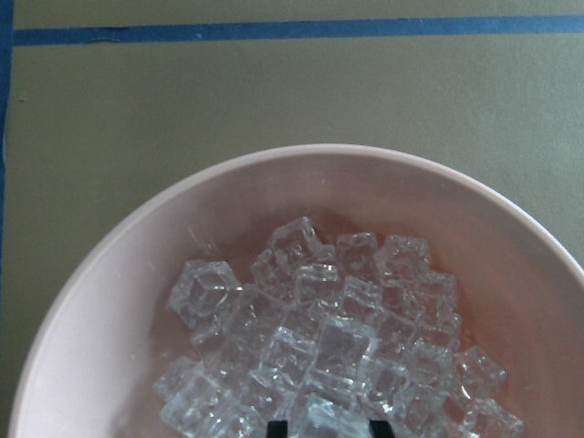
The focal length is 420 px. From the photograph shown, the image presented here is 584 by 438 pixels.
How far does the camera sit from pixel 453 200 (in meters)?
0.15

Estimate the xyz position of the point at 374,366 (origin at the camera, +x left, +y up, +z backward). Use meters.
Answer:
(-0.035, -0.064, -0.182)

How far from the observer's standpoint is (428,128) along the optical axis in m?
0.24

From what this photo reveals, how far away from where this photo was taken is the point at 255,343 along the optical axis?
0.610 ft

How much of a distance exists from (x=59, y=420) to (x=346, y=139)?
0.610 feet

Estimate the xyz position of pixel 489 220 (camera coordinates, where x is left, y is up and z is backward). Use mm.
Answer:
(-69, -1, -148)

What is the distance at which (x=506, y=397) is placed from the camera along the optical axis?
0.19 metres

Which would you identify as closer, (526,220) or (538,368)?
(526,220)

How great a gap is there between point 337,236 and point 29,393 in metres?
0.13

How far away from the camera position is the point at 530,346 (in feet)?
0.56

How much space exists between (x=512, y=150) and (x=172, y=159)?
0.19m

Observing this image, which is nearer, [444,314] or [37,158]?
[444,314]

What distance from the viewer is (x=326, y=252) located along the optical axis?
7.80 inches

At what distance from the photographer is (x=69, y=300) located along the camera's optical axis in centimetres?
13.7

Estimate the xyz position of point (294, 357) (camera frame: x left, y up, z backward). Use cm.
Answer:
(-0.1, -6.0, -18.2)

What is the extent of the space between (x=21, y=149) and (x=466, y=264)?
244 mm

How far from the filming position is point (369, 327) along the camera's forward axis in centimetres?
18.8

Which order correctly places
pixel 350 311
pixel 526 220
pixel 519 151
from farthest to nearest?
pixel 519 151
pixel 350 311
pixel 526 220

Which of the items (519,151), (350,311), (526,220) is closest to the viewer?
(526,220)

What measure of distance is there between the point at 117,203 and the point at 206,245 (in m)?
0.08

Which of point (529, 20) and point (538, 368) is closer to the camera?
point (538, 368)

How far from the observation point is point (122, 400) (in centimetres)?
18.3

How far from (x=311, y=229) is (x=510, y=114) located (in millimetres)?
139
